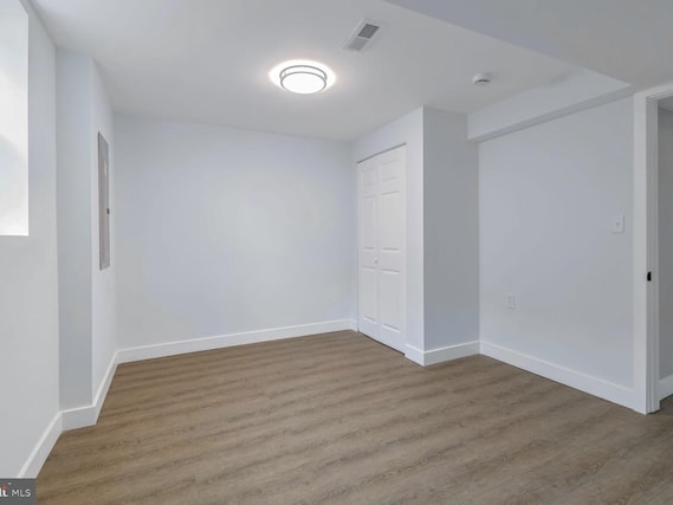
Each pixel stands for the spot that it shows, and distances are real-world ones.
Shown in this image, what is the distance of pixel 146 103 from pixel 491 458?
148 inches

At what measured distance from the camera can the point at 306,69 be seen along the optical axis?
240 cm

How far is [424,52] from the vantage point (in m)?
2.25

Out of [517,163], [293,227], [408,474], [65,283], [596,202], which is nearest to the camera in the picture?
[408,474]

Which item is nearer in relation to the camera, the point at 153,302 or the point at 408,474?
the point at 408,474

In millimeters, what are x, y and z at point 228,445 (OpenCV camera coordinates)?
(-639, 1141, 2002)

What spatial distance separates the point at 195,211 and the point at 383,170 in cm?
213

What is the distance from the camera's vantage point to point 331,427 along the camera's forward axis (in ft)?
7.18

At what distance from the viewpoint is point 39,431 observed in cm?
179

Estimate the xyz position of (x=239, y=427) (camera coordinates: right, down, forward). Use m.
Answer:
(-0.63, 1.13, 2.19)

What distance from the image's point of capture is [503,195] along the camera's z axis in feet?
11.0

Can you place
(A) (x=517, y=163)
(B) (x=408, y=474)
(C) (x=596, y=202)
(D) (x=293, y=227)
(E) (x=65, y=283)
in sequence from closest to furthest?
(B) (x=408, y=474) < (E) (x=65, y=283) < (C) (x=596, y=202) < (A) (x=517, y=163) < (D) (x=293, y=227)

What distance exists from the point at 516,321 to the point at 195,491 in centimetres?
294

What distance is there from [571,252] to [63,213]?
374 cm

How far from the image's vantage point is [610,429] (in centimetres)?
215

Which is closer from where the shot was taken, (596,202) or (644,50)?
(644,50)

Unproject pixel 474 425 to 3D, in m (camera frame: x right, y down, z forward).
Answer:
(0.89, 1.12, 2.21)

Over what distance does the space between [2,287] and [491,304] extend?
3.68 meters

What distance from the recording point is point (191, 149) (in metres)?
3.62

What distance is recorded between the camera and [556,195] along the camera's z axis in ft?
9.51

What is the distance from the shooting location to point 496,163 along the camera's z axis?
134 inches

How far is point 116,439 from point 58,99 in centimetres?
216

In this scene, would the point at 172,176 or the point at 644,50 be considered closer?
the point at 644,50
